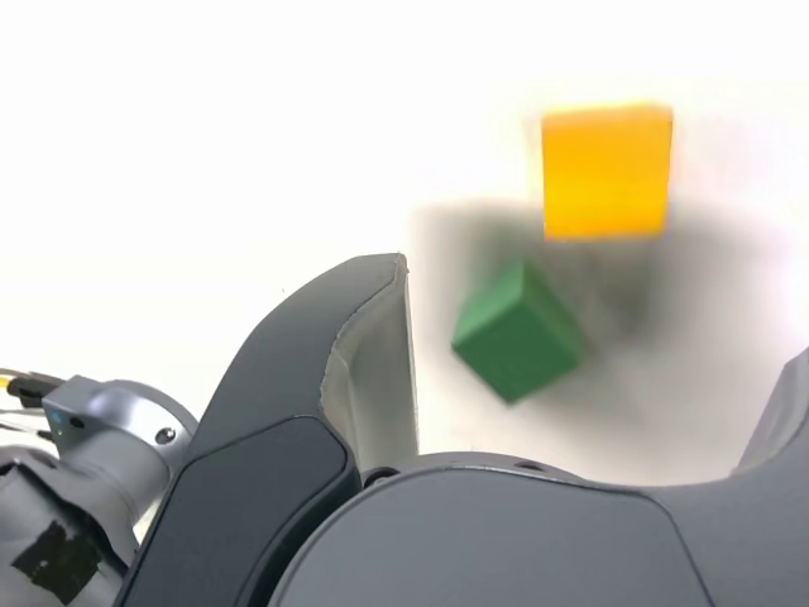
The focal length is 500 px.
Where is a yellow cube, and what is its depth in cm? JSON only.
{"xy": [604, 157], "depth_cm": 16.3}
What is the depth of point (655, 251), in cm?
21.1
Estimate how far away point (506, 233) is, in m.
0.224
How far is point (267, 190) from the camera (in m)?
0.244
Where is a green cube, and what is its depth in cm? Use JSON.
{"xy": [518, 338], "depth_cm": 20.3}
